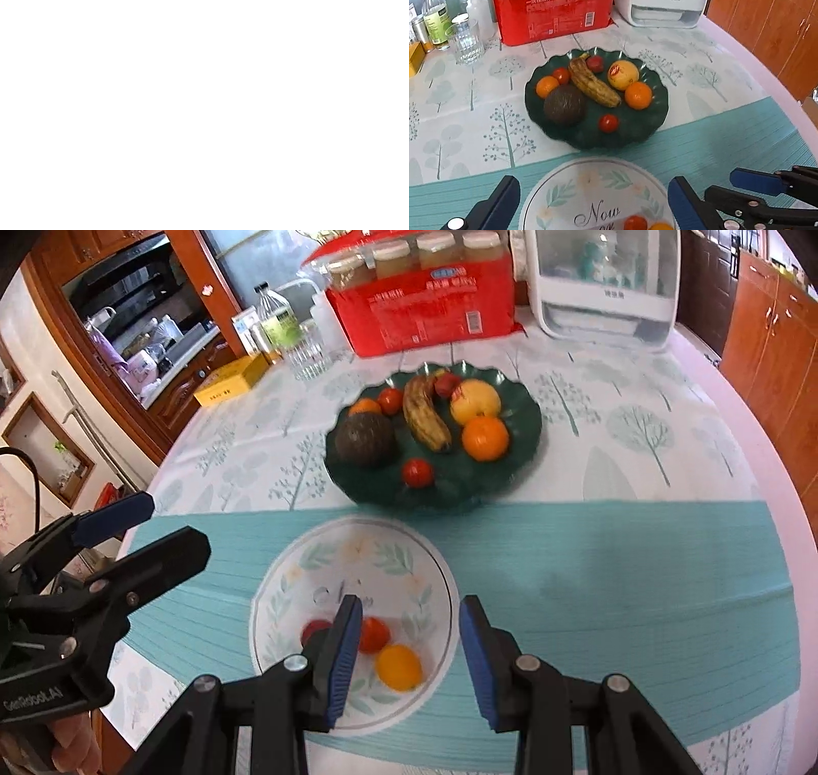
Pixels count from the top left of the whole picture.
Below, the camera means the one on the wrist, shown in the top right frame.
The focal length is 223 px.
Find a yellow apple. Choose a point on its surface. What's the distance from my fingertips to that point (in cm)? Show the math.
Where the fingertips would meet: pixel (590, 178), depth ≈ 13.1 cm
Yellow apple: pixel (622, 74), depth ≈ 36.0 cm
Forward = object depth - fingertip depth = 36.0 - 13.1 = 22.9 cm
Right of the fingertips ≈ 5.3 cm
Down from the fingertips ≈ -11.1 cm
Straight-line distance = √(forward² + right² + down²) = √(22.9² + 5.3² + (-11.1)²) = 26.0 cm
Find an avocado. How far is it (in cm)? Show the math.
Pixel: (564, 103)
Edges: (547, 95), (584, 116)
Size in the image = √((584 - 547)² + (116 - 95)²) = 43 px
Actual size ≈ 6.0 cm
Depth = focal length · actual size / size in the image = 223 · 6.0 / 43 = 31.1 cm
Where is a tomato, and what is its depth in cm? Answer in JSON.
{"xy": [635, 226], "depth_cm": 23.3}
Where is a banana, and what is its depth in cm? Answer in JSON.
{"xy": [592, 86], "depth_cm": 35.4}
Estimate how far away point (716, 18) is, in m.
1.88
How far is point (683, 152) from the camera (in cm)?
32.4
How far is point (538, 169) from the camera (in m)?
0.30
